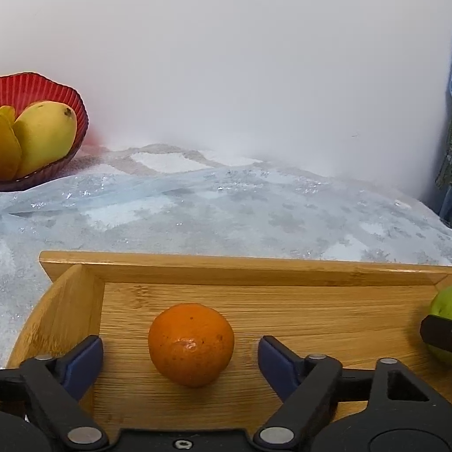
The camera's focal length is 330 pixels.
Query: Tell me the width of the orange located at [191, 344] in the real world. Report lengths in millimeters. No need to be exact.
Result: 41
Query: What distance is there between the wooden tray located at [293, 270] and the red bowl located at [29, 91]? Report lengths in millimeters. No need to be exact.
Result: 422
